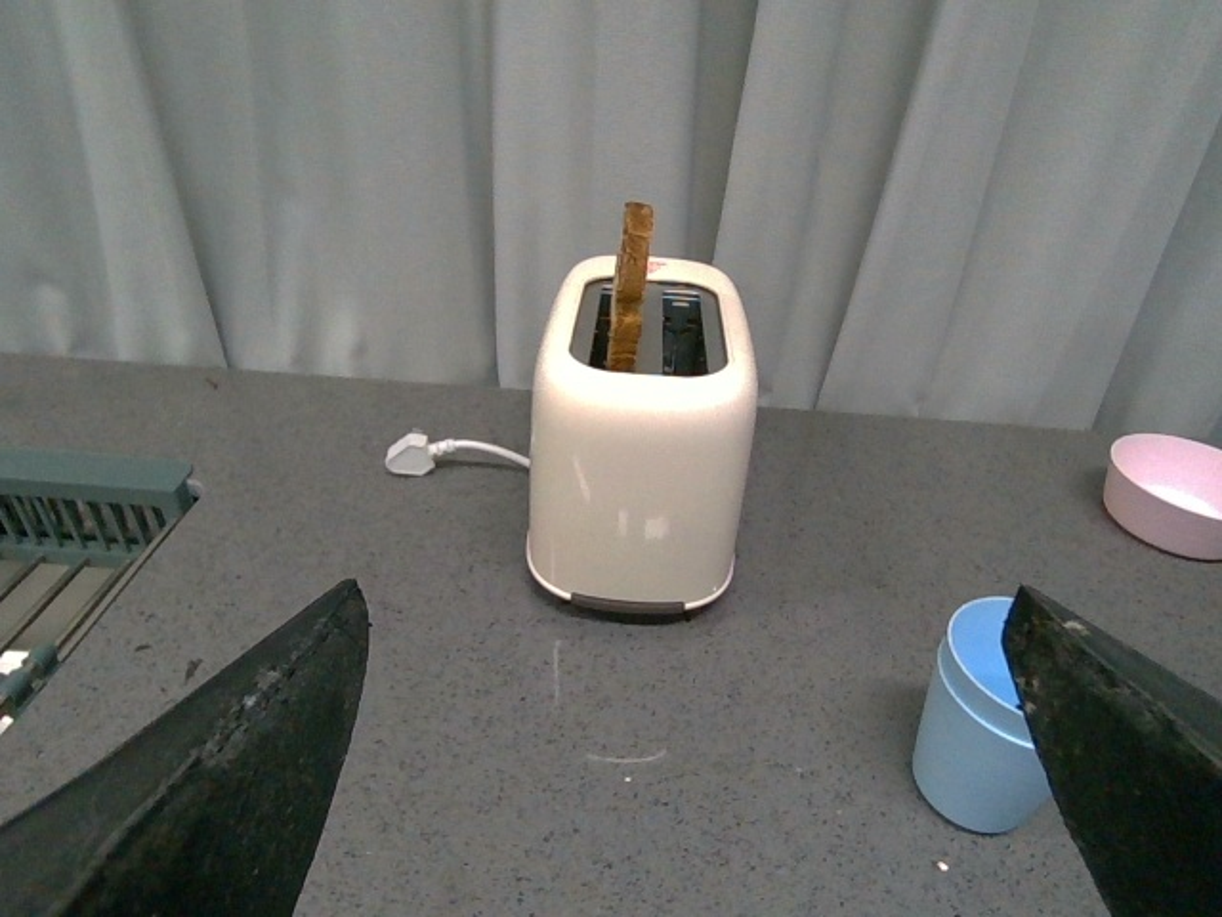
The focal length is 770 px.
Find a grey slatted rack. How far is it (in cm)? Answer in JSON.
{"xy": [75, 526], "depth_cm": 60.8}
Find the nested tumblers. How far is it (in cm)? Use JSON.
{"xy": [988, 717], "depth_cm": 34.3}
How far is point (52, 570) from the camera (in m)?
0.59
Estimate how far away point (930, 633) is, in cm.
49.8
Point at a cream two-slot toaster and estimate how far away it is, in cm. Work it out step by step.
Position in the image: (644, 461)
Opposite edges: (531, 430), (750, 440)
Size in the image = √((750 - 531)² + (440 - 430)²) = 219 px
True size ≈ 12.5 cm
Depth = focal length · true size / size in the image = 770 · 12.5 / 219 = 43.9 cm
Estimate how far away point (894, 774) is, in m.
0.41
